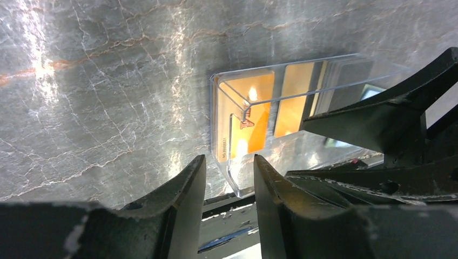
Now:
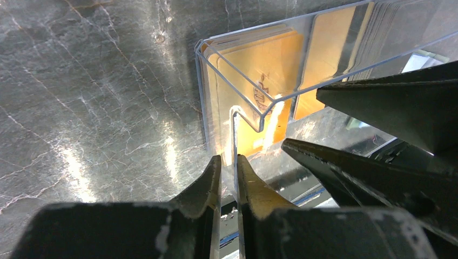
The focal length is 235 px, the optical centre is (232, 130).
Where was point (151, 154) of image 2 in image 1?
[175, 147]
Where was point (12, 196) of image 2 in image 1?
[90, 163]
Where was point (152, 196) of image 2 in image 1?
hidden
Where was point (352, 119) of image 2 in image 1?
[329, 139]
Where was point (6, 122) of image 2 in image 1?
[102, 114]
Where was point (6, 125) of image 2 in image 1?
[101, 116]
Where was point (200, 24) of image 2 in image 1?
[213, 64]
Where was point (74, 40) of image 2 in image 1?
[146, 71]
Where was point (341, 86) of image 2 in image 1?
moved
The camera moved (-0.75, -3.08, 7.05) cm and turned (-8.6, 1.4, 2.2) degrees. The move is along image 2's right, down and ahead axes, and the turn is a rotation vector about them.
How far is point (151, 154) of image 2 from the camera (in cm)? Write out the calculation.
Same point in image 1: (175, 147)
Lens distortion: small
With the camera's turn undone = (175, 147) rotated by (8.6, -1.4, -2.2) degrees = (169, 114)
Parallax in y = 114 - 154 = -40 px
Pixels from centre = 114 - 130 = -16 px
Depth = (focal length * move down - pixels from centre * move ahead) / parallax = (235 * (-3.08) - (-16) * 7.05) / (-40) = (-723.8 - (-112.8)) / (-40) = -611 / (-40) = 15.3 cm
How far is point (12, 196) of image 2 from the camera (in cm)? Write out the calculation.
Same point in image 1: (90, 163)
Lens distortion: small
With the camera's turn undone = (90, 163) rotated by (8.6, -1.4, -2.2) degrees = (84, 133)
Parallax in x = 84 - 12 = 72 px
Pixels from centre = 84 - 232 = -148 px
Depth = (focal length * move right - pixels from centre * move ahead) / parallax = (235 * (-0.75) - (-148) * 7.05) / 72 = (-176.25 - (-1043.4)) / 72 = 867.15 / 72 = 12.0 cm
